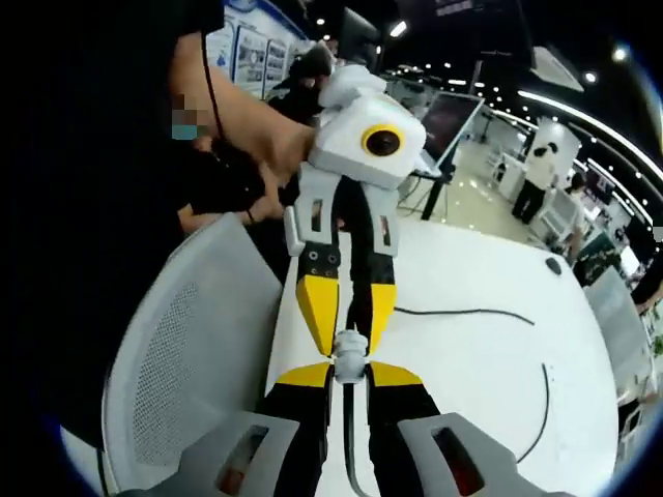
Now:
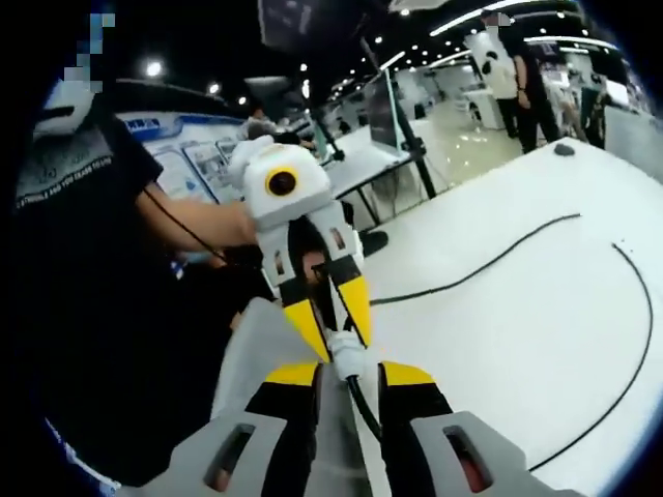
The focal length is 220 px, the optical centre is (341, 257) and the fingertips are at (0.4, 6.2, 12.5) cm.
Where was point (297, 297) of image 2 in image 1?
[326, 271]
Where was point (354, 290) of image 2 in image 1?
[385, 296]
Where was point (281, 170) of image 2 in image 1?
[394, 131]
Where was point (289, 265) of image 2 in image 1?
[328, 226]
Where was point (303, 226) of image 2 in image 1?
[354, 191]
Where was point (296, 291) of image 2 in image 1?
[326, 262]
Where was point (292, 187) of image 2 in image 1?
[386, 154]
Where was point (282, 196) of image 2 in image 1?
[370, 152]
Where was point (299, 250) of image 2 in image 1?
[337, 212]
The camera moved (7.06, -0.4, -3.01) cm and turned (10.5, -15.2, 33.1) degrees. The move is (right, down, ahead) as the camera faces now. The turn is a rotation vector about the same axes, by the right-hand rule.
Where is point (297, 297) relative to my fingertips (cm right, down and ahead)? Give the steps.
Match in image 1: (326, 271)
Lens distortion: small
With the camera's turn undone = (326, 271) rotated by (-10.5, 15.2, -33.1) degrees = (405, 300)
Disparity in x = 405 - 297 = 108 px
Pixels from centre = 405 - 341 = 64 px
Depth = (focal length × move right - pixels from centre × move ahead) / disparity = (220 × 7.06 - 64 × (-3.01)) / 108 = (1553.2 - (-192.64)) / 108 = 1745.84 / 108 = 16.2 cm
Right of the camera = (x - centre x) × depth / focal length = (297 - 341) × 16.2 / 220 = -3.2 cm
Down from the camera = (y - centre y) × depth / focal length = (297 - 257) × 16.2 / 220 = 2.9 cm
From the fingertips = (right, down, depth) - fingertips = (-3.2, 2.9, 16.2) - (0.4, 6.2, 12.5) = (-3.6, -3.3, 3.7) cm
Would closing now pinch that exact spot? no
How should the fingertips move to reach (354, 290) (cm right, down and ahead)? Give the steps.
Match in image 1: (385, 296)
Lens distortion: small
With the camera's turn undone = (385, 296) rotated by (-10.5, 15.2, -33.1) degrees = (480, 290)
Disparity in x = 480 - 354 = 126 px
Pixels from centre = 480 - 341 = 139 px
Depth = (focal length × move right - pixels from centre × move ahead) / disparity = (220 × 7.06 - 139 × (-3.01)) / 126 = (1553.2 - (-418.39)) / 126 = 1971.59 / 126 = 15.6 cm
Right of the camera = (x - centre x) × depth / focal length = (354 - 341) × 15.6 / 220 = 0.9 cm
Down from the camera = (y - centre y) × depth / focal length = (290 - 257) × 15.6 / 220 = 2.3 cm
From the fingertips = (right, down, depth) - fingertips = (0.9, 2.3, 15.6) - (0.4, 6.2, 12.5) = (0.5, -3.9, 3.1) cm
Would closing now pinch that exact spot? no
